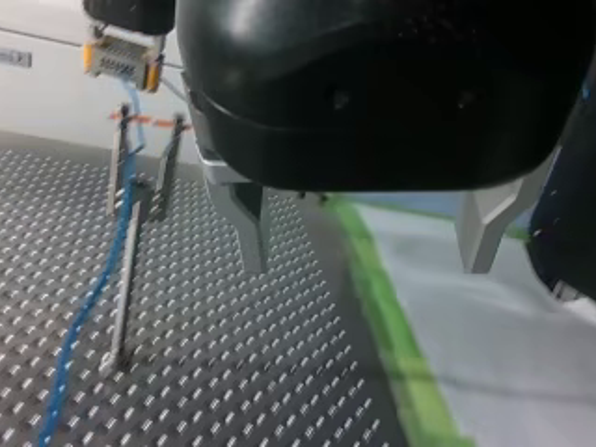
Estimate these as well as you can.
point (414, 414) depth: 399 mm
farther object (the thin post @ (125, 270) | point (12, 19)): Point (12, 19)
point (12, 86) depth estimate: 1088 mm
